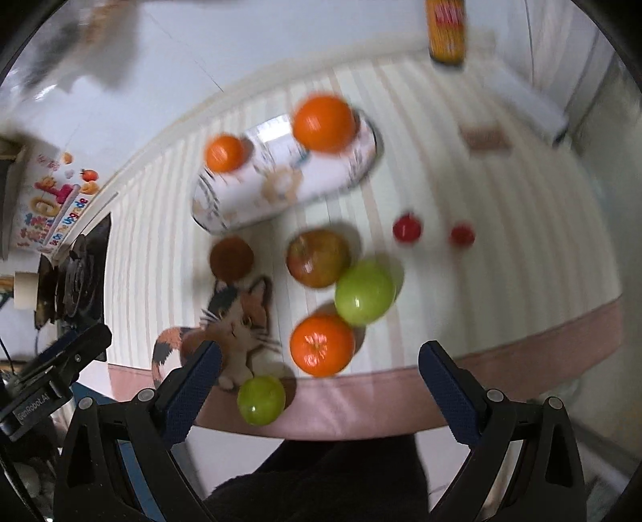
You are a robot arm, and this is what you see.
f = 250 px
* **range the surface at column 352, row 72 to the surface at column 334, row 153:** 8.5 in.
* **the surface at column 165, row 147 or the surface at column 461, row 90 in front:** The surface at column 461, row 90.
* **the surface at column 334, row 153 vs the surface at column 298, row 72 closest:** The surface at column 334, row 153.
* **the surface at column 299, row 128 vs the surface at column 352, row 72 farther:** The surface at column 352, row 72.
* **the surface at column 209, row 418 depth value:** 11.5 in.
